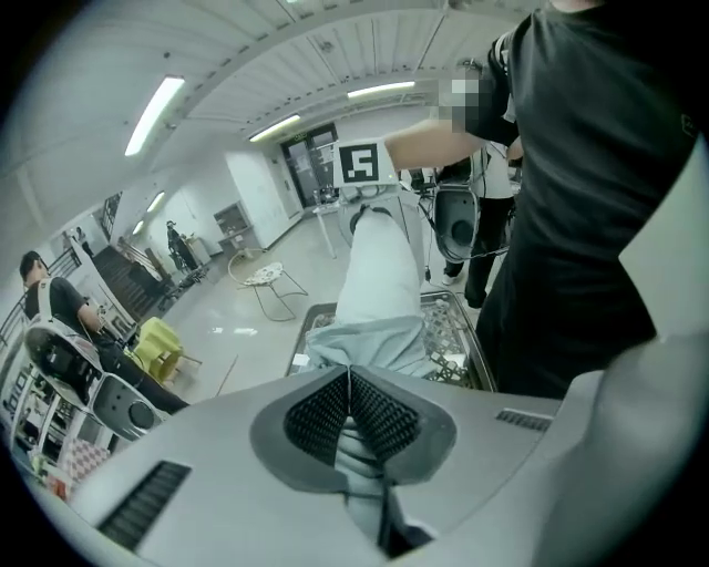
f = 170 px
Input: Estimate the distance between the camera and pixel (335,276). In cm, please.
Output: The camera depth at pixel (335,276) is 216 cm.
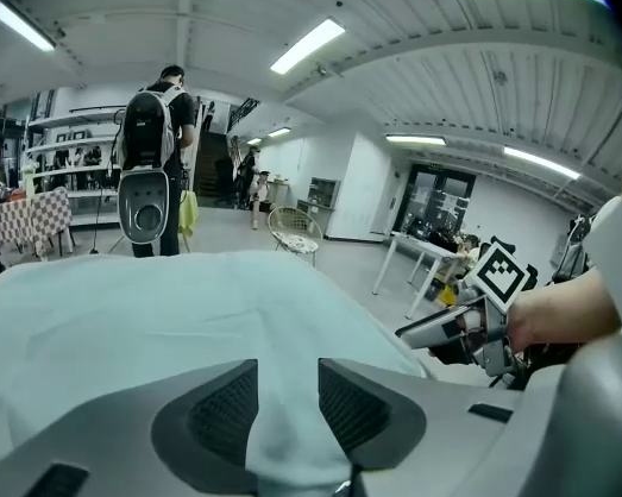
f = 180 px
Input: Estimate the distance between the camera and pixel (303,176). In cm, please.
Output: The camera depth at pixel (303,176) is 468 cm.
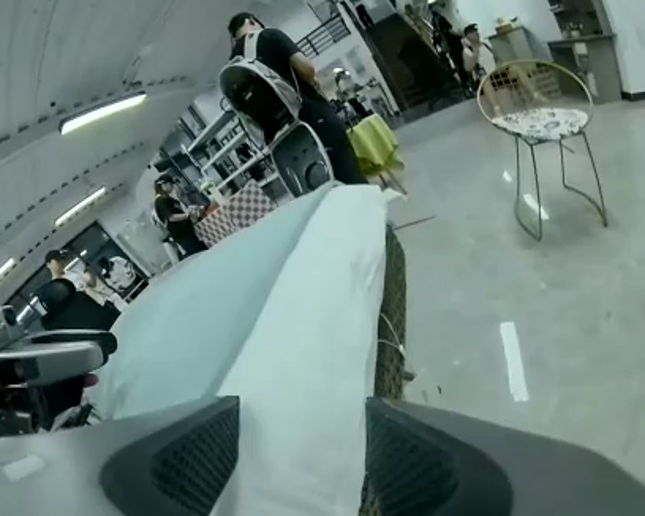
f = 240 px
Input: Estimate the distance between the camera and pixel (302,162). In cm, please.
Output: The camera depth at pixel (302,162) is 129 cm.
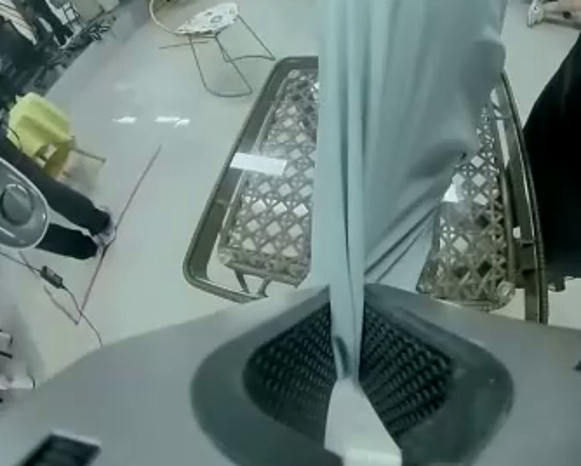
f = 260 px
Input: Estimate the distance between the camera and pixel (298,2). In cm, please.
Output: The camera depth at pixel (298,2) is 190 cm.
